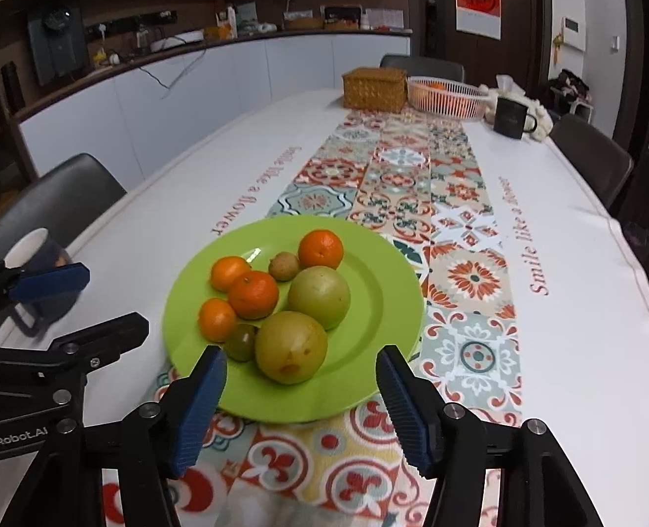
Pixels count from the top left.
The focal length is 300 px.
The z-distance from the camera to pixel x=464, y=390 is 198 mm.
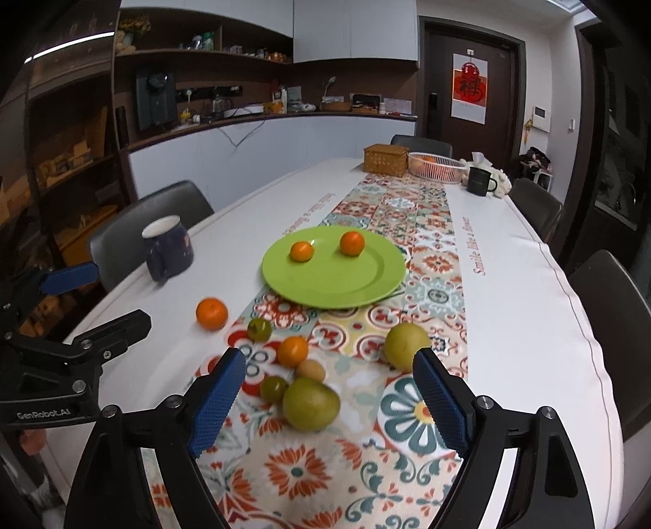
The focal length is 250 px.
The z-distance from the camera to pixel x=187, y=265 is 397 mm.
